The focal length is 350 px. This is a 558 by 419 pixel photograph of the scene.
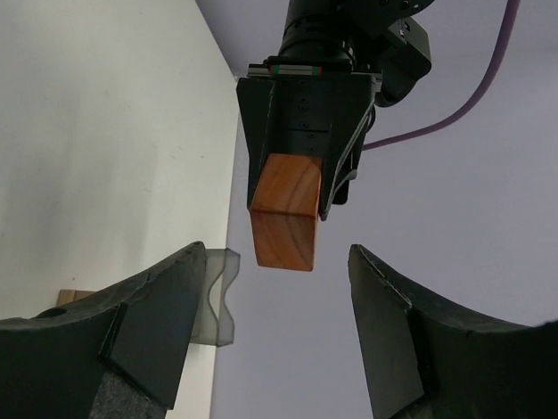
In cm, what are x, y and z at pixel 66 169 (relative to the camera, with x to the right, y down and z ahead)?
(-20.6, -3.9, 34.2)

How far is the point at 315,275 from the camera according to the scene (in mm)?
721

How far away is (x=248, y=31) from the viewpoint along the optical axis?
2.458ft

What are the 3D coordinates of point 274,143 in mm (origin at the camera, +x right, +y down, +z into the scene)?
(-3, -37, 193)

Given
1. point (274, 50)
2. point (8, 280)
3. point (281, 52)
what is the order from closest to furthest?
point (281, 52) → point (8, 280) → point (274, 50)

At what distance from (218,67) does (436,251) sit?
0.581 metres

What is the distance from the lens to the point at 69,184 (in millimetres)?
347

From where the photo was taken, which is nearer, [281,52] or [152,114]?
[281,52]

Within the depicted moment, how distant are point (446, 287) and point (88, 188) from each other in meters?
0.617

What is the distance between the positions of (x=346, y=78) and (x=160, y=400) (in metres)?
0.174

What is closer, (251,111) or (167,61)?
(251,111)

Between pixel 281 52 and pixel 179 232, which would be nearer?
pixel 281 52

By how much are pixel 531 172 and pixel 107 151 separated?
0.752 meters

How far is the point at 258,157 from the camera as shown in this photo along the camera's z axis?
181 millimetres

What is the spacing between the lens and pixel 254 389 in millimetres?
686

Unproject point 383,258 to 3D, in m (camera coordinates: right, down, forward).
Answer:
(0.210, 0.099, 0.698)

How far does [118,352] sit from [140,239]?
411 millimetres

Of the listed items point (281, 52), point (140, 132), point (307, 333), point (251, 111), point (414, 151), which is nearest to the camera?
point (251, 111)

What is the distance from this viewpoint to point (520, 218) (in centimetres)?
66.0

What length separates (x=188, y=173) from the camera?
59.7 cm

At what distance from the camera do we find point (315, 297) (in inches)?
27.89

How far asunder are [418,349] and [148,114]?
1.593 ft

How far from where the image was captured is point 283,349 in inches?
27.33
